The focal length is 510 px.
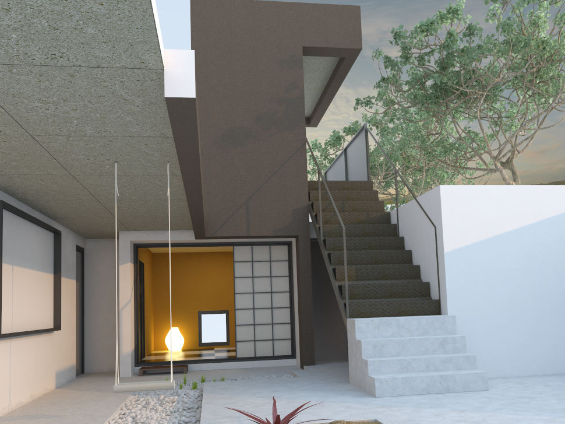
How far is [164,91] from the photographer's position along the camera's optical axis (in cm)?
300

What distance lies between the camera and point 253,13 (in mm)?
8467

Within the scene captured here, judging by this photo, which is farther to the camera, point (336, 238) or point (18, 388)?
point (336, 238)

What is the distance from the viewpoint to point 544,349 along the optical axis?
5.86 meters

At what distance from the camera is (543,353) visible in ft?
19.2

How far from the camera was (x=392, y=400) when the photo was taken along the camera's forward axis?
15.0 feet

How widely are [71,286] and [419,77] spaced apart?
256 inches

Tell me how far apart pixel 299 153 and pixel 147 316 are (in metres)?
4.33

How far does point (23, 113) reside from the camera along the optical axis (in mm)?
3239

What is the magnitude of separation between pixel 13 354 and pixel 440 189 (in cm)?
499

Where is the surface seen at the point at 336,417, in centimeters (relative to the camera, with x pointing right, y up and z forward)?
(43, -163, 396)

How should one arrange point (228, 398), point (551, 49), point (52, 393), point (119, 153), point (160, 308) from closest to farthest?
point (119, 153)
point (228, 398)
point (52, 393)
point (551, 49)
point (160, 308)

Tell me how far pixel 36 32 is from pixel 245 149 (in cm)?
570

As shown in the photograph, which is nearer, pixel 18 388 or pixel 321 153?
pixel 18 388

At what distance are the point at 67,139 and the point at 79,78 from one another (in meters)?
1.05

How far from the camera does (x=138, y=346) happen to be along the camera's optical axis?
7.98 meters

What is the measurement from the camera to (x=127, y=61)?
2.64m

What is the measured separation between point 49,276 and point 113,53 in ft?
15.3

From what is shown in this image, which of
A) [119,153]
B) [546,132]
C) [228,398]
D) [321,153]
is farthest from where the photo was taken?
[546,132]

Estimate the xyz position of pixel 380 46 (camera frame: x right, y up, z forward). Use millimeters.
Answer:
(3934, 6625, 21438)

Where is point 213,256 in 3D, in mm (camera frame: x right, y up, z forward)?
(-1495, -973, 11108)

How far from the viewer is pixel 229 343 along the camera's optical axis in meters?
10.8

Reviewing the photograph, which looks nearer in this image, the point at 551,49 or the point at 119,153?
the point at 119,153
